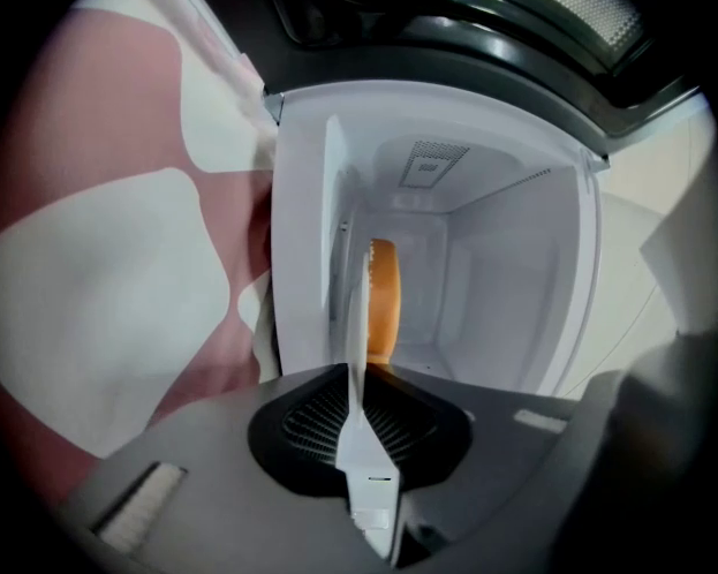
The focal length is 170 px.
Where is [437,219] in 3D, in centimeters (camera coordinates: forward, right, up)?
(29.8, 14.8, 12.7)

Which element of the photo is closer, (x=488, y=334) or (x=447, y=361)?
(x=488, y=334)

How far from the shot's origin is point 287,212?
3.18 inches

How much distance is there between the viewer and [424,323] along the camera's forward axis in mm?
352

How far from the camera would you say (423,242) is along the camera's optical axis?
31.4 centimetres

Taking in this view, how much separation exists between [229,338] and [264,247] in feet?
0.191

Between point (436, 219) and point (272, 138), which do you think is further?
point (436, 219)

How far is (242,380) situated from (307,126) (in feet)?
0.470

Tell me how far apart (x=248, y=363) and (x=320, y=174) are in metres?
0.112

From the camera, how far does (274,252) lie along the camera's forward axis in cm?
8.6

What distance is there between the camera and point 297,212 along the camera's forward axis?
0.264ft

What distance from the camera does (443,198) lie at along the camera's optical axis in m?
0.252

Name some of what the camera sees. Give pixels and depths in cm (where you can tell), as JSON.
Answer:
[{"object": "toast", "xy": [385, 295], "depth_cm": 11.2}, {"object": "plate", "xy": [360, 325]}]

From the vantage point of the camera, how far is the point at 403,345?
1.190ft

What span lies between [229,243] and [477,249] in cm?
27.0

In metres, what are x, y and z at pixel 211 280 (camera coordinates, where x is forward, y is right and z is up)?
(0.065, -0.067, 0.002)

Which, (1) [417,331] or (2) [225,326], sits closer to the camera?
(2) [225,326]

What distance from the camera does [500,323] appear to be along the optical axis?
0.164m
